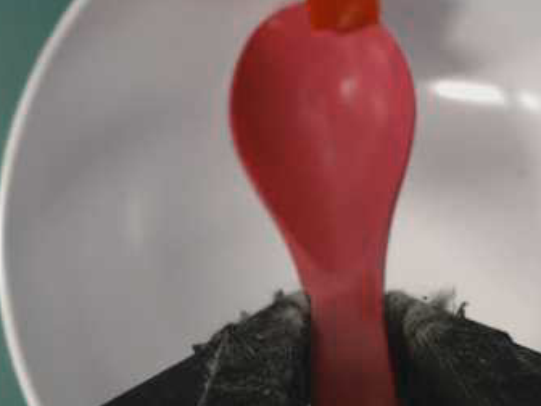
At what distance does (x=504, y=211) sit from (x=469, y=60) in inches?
1.41

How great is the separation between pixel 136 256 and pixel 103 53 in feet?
0.150

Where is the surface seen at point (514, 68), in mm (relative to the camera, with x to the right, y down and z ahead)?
(55, -30, 239)

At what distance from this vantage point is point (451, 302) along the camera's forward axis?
24.3 centimetres

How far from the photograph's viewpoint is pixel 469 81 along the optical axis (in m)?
0.245

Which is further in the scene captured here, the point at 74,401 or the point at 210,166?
the point at 210,166

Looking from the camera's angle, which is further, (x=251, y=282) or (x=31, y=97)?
(x=251, y=282)

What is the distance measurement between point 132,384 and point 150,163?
51 millimetres

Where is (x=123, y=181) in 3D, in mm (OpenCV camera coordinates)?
(-33, -5, 237)

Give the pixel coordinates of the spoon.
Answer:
(326,140)

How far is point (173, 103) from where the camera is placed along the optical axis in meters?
0.242

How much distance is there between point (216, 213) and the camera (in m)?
0.249

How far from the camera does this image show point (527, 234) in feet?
0.792

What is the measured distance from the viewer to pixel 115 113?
0.764ft

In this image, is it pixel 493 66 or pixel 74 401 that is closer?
pixel 74 401

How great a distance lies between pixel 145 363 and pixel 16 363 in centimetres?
3.2

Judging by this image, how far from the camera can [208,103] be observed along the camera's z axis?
24.6cm

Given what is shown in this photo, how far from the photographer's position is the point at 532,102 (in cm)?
24.0
